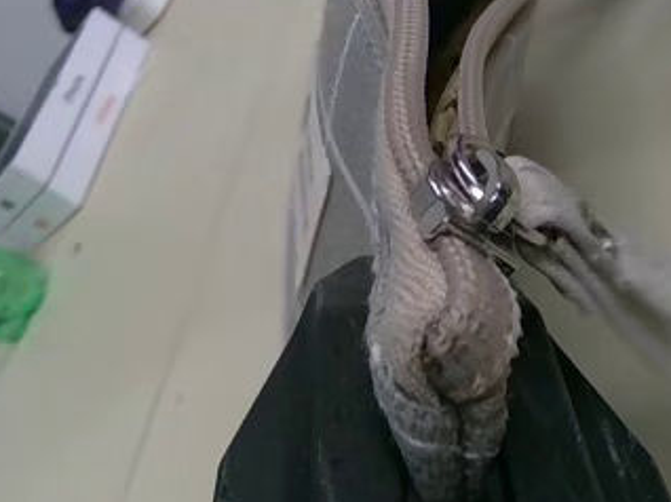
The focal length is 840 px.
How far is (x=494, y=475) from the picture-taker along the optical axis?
0.064 metres

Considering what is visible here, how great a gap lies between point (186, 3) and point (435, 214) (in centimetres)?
60.1

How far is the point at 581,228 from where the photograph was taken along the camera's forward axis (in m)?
0.082

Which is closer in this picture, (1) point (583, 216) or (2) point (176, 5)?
(1) point (583, 216)

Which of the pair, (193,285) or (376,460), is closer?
(376,460)

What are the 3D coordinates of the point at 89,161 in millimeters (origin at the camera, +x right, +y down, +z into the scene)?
(-171, -63, 578)

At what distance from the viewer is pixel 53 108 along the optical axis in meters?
0.580

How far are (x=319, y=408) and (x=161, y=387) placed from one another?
0.263 meters

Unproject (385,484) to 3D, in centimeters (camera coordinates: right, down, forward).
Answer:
(0.4, 1.7, 6.2)

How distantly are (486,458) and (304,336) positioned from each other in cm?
1.9

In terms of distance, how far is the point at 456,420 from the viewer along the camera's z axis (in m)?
0.064

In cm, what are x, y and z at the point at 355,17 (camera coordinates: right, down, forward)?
(0.3, -3.7, 13.0)

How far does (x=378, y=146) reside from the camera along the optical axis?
8.7 cm

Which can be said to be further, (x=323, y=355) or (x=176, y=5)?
(x=176, y=5)

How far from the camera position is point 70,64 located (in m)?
0.603

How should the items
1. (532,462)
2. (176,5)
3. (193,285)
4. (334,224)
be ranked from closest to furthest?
(532,462) → (334,224) → (193,285) → (176,5)

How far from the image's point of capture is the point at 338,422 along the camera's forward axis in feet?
0.215

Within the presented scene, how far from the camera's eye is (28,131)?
574 mm

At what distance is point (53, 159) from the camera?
0.564m

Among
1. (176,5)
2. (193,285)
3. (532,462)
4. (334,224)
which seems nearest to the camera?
(532,462)

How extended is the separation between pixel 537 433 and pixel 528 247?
0.070ft

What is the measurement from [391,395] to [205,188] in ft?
1.097
